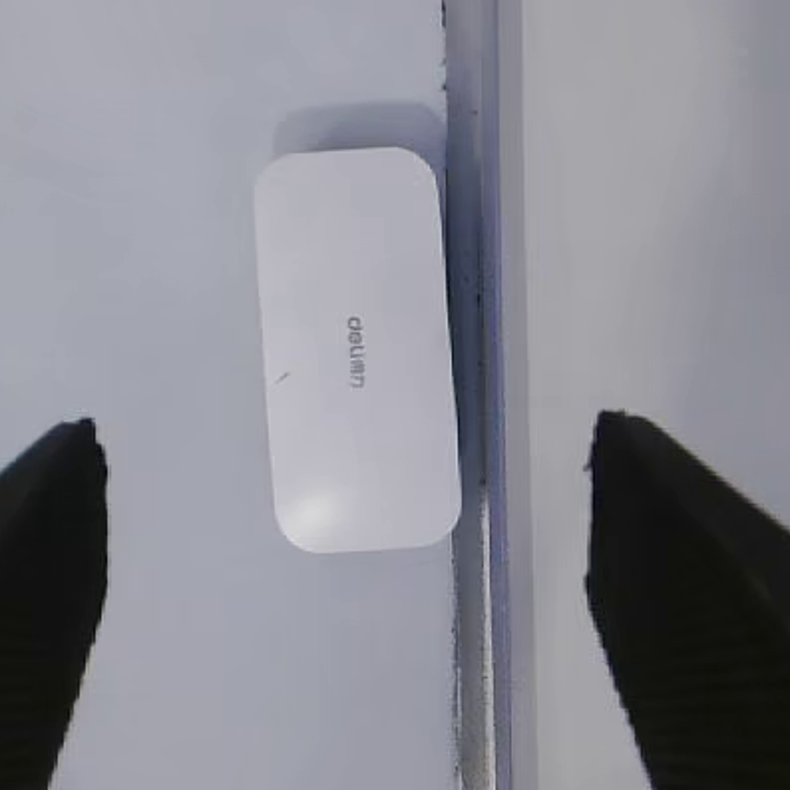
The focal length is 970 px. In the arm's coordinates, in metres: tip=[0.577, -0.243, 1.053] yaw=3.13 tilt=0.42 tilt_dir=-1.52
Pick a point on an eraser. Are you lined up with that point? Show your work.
Eraser: at (357, 351)
Spot straight below the gripper: (351, 347)
Error right in the image ≈ 0.002 m
Error up in the image ≈ -0.001 m
Image right, in the arm's axes = (cos(yaw), sin(yaw)) = (cos(3.13), sin(3.13)) = (-1.000, 0.012)
Image up, in the arm's axes = (-sin(yaw), cos(yaw)) = (-0.012, -1.000)
Move = error right × image right + error up × image up = 0.002 × (-1.000, 0.012) + (-0.001) × (-0.012, -1.000) = (-0.002, 0.001) m
Goal = tip + move = (0.577, -0.243) + (-0.002, 0.001) = (0.575, -0.242) m
Length of the move = √((-0.002)² + 0.001²) = 0.002 m
Lined up (within 0.02 m)? 0.002 < 0.02, so yes
